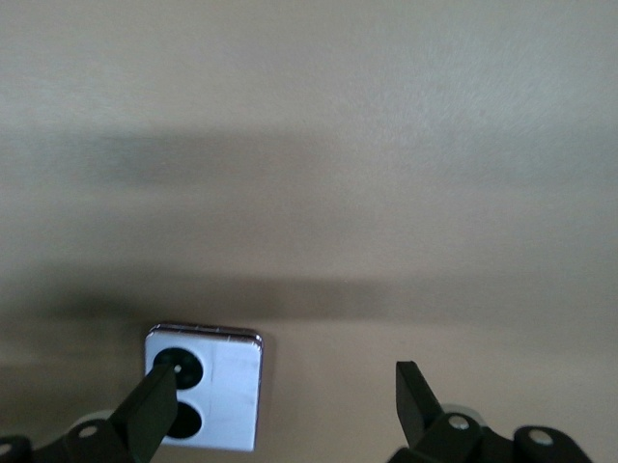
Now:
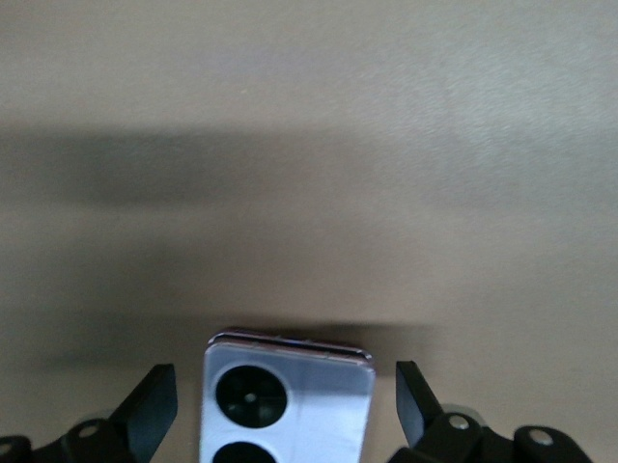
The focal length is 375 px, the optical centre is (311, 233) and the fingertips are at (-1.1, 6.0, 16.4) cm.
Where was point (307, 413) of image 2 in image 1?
[218, 378]
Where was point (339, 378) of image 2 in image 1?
[238, 354]
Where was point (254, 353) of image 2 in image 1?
[178, 339]
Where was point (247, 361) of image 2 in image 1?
[174, 344]
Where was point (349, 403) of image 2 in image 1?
[245, 370]
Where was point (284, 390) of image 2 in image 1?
[200, 363]
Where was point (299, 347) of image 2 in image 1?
[211, 334]
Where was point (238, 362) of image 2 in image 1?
[168, 345]
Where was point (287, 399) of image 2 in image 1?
[203, 369]
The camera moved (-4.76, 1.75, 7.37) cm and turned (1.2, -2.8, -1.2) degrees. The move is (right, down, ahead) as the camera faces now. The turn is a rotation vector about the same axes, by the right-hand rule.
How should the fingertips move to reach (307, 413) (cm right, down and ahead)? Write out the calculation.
In image 1: (218, 378)
Lens distortion: small
Corrected for the turn = (218, 378) rotated by (-1.2, 2.8, 1.2) degrees = (233, 384)
Parallax in x = 233 − 307 = -74 px
Pixels from centre = 233 − 311 = -78 px
Depth = (focal length × move right − pixels from centre × move ahead) ÷ parallax = (375 × (-4.76) − (-78) × 7.37) ÷ (-74) = (-1785 − (-574.86)) ÷ (-74) = -1210.14 ÷ (-74) = 16.4 cm
Right of the camera = (x − centre x) × depth ÷ focal length = (307 − 311) × 16.4 ÷ 375 = -0.2 cm
Down from the camera = (y − centre y) × depth ÷ focal length = (413 − 233) × 16.4 ÷ 375 = 7.9 cm
Offset = (right, down, depth) − fingertips = (-0.2, 7.9, 16.4) − (-1.1, 6.0, 16.4) = (0.9, 1.9, 0.0) cm
Would the fingertips close on that exact spot? no
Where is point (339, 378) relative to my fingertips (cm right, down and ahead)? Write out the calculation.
In image 1: (238, 354)
Lens distortion: small
Corrected for the turn = (238, 354) rotated by (-1.2, 2.8, 1.2) degrees = (254, 360)
Parallax in x = 254 − 339 = -85 px
Pixels from centre = 254 − 311 = -57 px
Depth = (focal length × move right − pixels from centre × move ahead) ÷ parallax = (375 × (-4.76) − (-57) × 7.37) ÷ (-85) = (-1785 − (-420.09)) ÷ (-85) = -1364.91 ÷ (-85) = 16.1 cm
Right of the camera = (x − centre x) × depth ÷ focal length = (339 − 311) × 16.1 ÷ 375 = 1.2 cm
Down from the camera = (y − centre y) × depth ÷ focal length = (378 − 233) × 16.1 ÷ 375 = 6.2 cm
Offset = (right, down, depth) − fingertips = (1.2, 6.2, 16.1) − (-1.1, 6.0, 16.4) = (2.3, 0.2, -0.3) cm
Would the fingertips close on that exact spot? maybe
